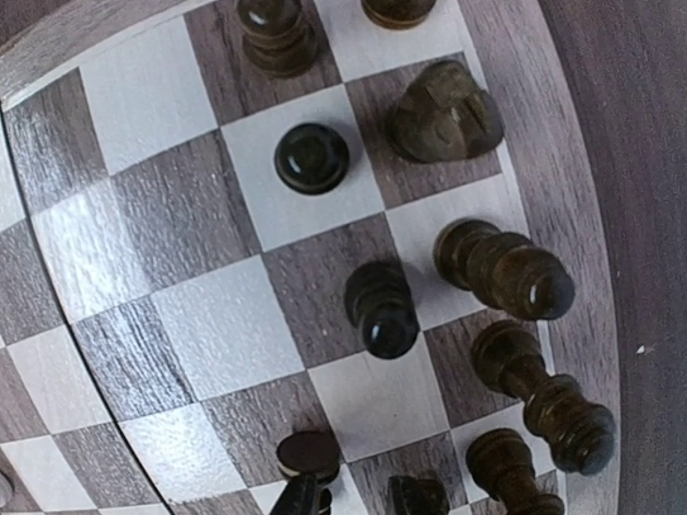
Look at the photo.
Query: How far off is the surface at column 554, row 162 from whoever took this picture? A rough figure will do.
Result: 10 cm
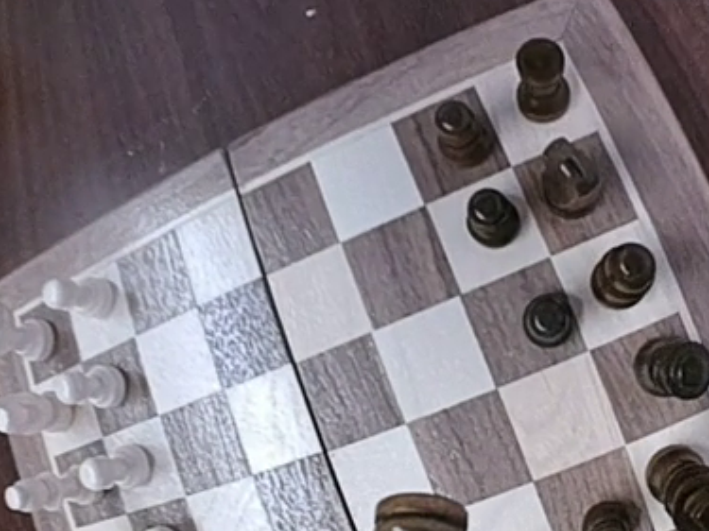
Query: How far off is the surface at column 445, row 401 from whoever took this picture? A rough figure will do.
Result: 19 cm
